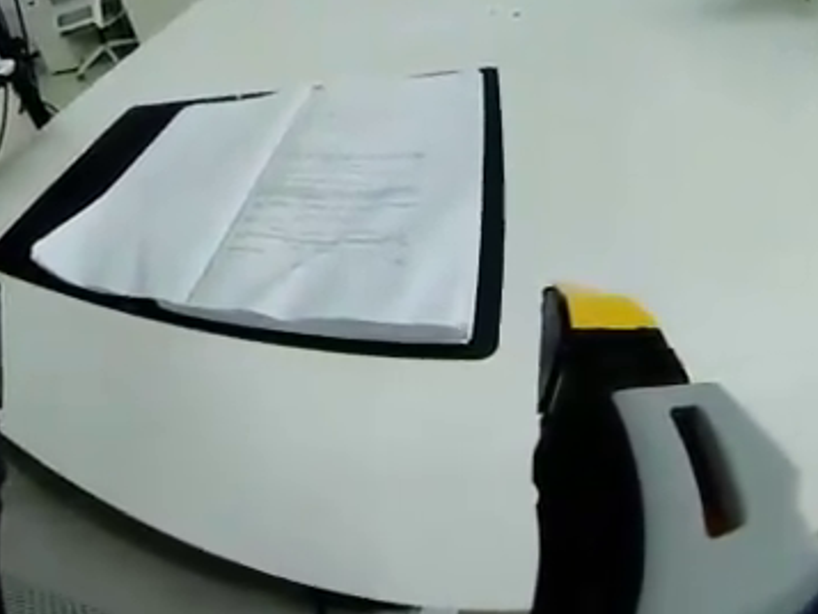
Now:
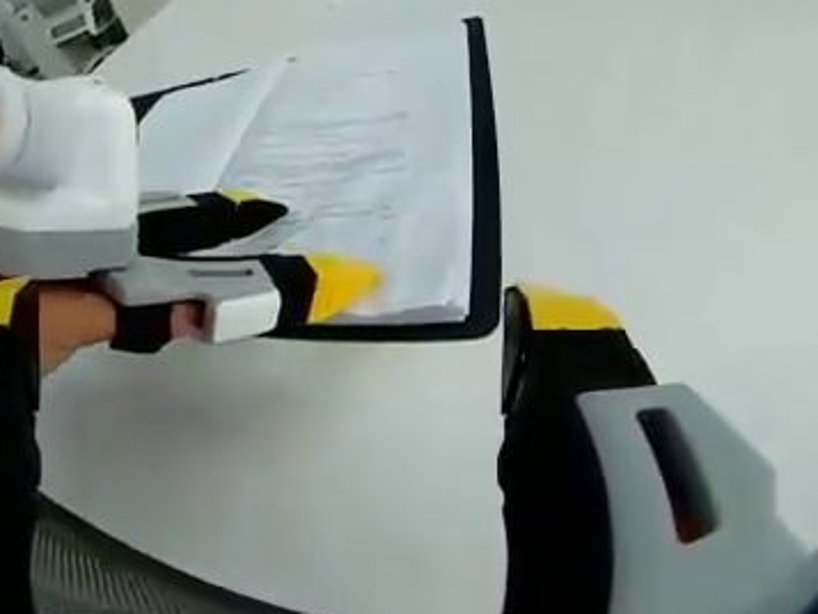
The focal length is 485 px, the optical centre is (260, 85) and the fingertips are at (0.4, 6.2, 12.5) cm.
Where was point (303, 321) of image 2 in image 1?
[320, 331]
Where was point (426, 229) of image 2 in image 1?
[438, 259]
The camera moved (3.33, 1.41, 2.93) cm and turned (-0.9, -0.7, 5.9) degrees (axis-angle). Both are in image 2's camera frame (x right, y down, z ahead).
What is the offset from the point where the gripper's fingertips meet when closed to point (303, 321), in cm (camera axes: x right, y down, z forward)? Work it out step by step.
Match in image 1: (320, 331)
Lens distortion: too large to triangulate
Depth ~ 19.5 cm
Right of the camera ~ 1.9 cm
Down from the camera ~ 10.4 cm
Offset = (right, down, depth) - fingertips = (1.9, 10.4, 19.5) - (0.4, 6.2, 12.5) = (1.5, 4.2, 7.0) cm
Would the fingertips close on that exact spot? no
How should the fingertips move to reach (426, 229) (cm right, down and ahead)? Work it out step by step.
Match in image 1: (438, 259)
Lens distortion: too large to triangulate
Depth ~ 23.4 cm
Right of the camera ~ 8.6 cm
Down from the camera ~ 7.5 cm
Offset = (right, down, depth) - fingertips = (8.6, 7.5, 23.4) - (0.4, 6.2, 12.5) = (8.2, 1.3, 10.9) cm
Would the fingertips close on that exact spot? no
